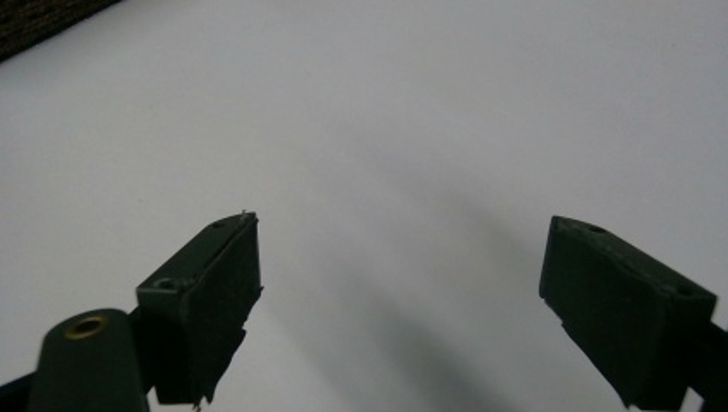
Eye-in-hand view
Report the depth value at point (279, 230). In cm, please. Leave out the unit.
18.6

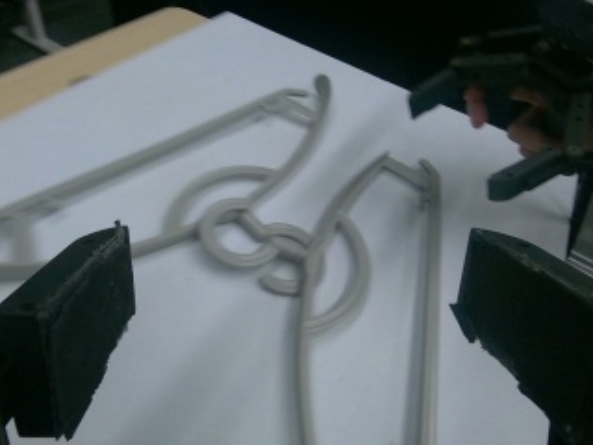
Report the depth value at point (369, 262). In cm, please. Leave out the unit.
33.7

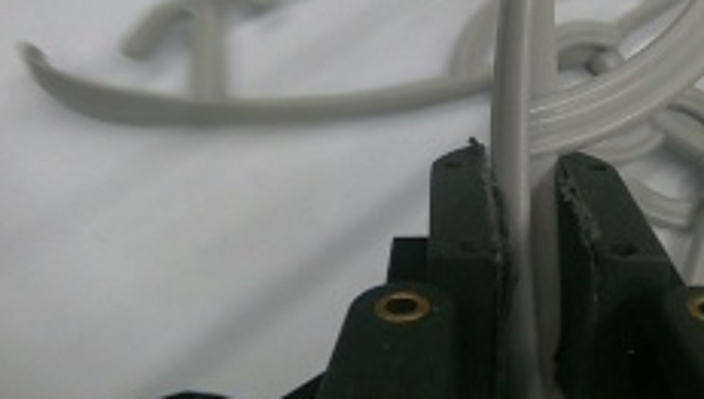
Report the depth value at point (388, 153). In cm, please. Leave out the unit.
26.6

